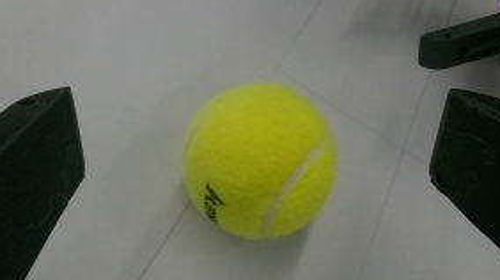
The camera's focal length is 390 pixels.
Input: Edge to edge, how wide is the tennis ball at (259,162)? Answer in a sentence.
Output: The width of the tennis ball at (259,162) is 6.1 centimeters.
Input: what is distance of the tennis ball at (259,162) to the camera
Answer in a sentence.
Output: The z-distance from the camera to the tennis ball at (259,162) is 13.9 centimeters.
